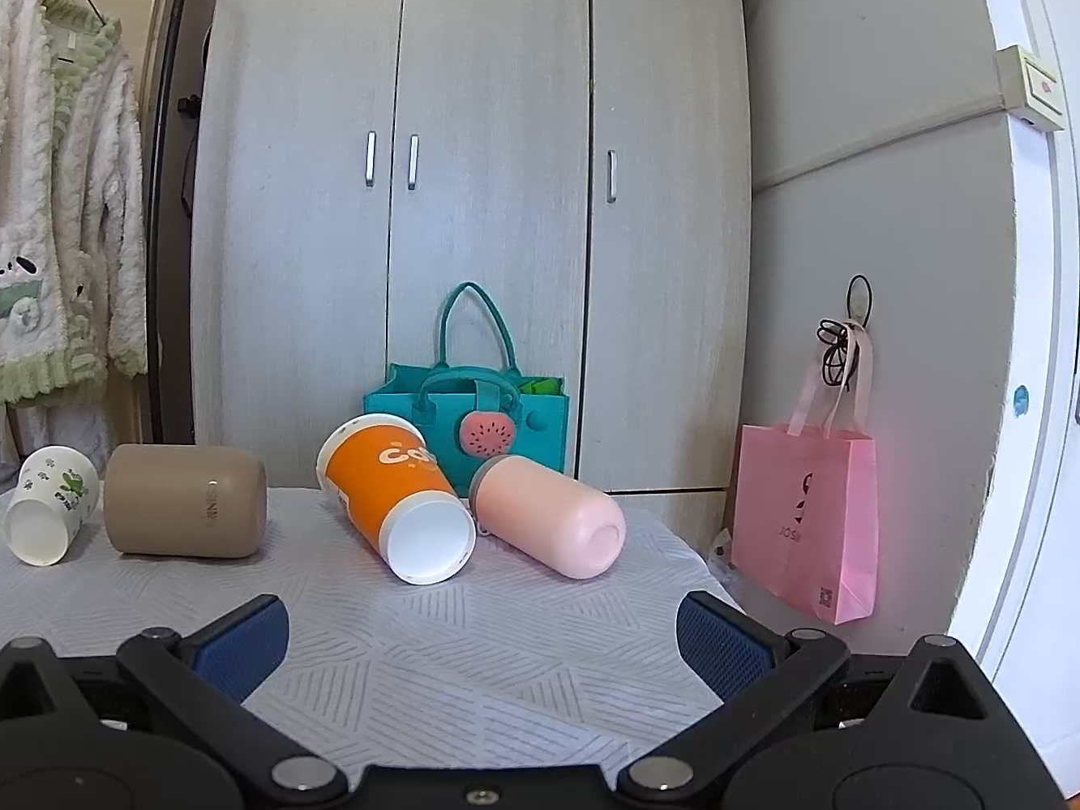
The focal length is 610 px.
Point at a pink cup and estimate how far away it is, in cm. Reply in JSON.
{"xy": [550, 518], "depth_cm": 38.5}
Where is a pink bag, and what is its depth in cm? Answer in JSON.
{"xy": [806, 514], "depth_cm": 81.2}
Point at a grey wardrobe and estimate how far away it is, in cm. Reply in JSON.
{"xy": [473, 182], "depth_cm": 96.3}
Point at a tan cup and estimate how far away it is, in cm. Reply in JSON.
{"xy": [190, 502], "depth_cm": 34.7}
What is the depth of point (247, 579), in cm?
35.8
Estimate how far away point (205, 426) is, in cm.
100.3
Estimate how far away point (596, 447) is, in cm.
111.8
